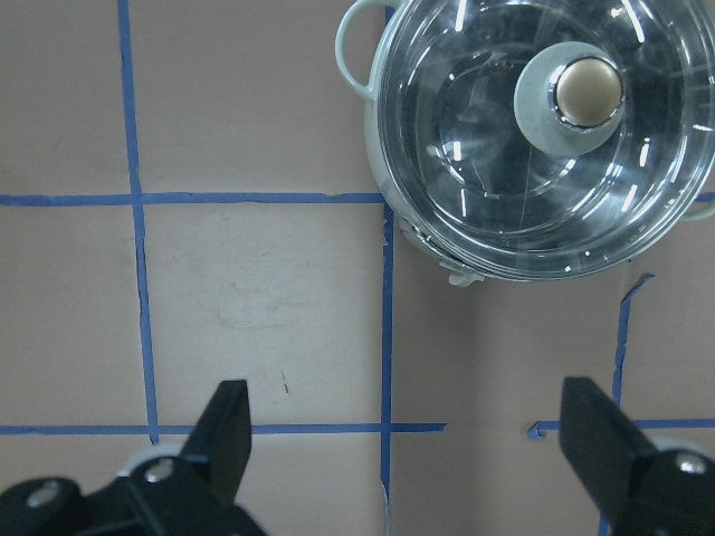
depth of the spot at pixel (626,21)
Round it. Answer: About 38 cm from the camera.
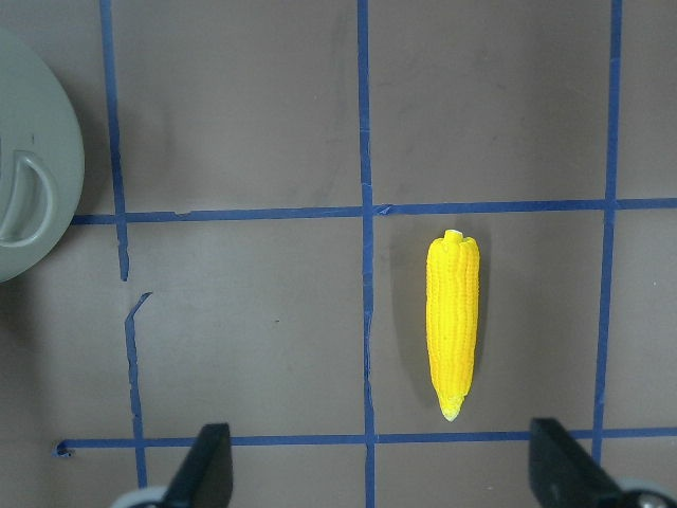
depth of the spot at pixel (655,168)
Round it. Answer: About 47 cm from the camera.
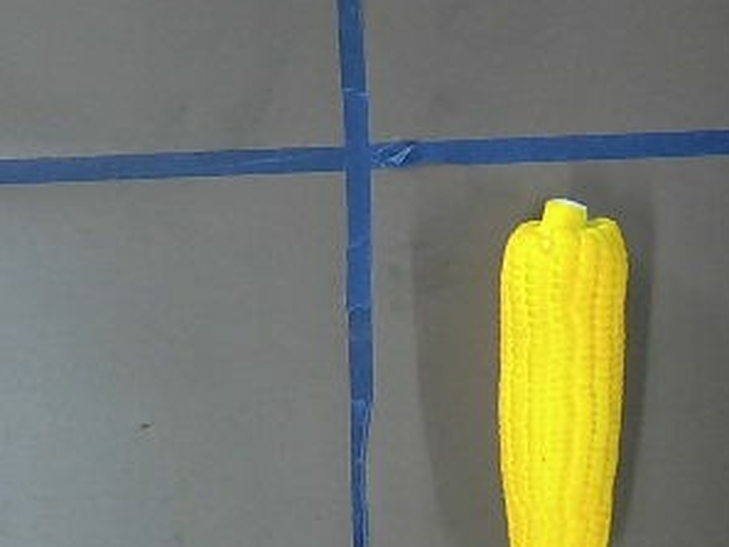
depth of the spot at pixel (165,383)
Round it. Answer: About 48 cm from the camera.
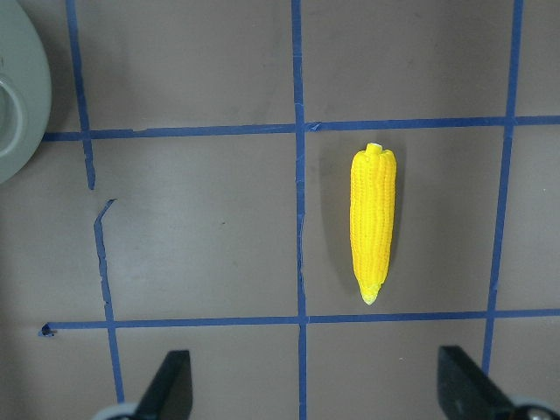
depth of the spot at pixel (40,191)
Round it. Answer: About 48 cm from the camera.
